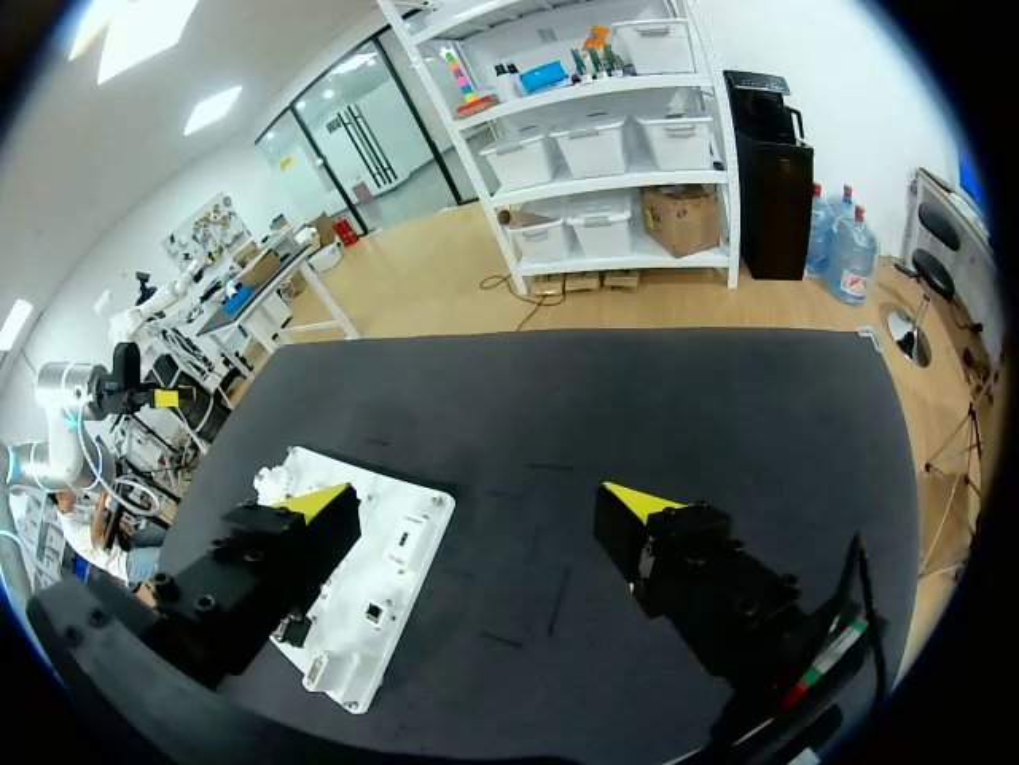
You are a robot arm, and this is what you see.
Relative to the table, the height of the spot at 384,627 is 1.7 cm.
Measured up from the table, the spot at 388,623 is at 1.7 cm.
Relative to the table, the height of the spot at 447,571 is 0.0 cm.
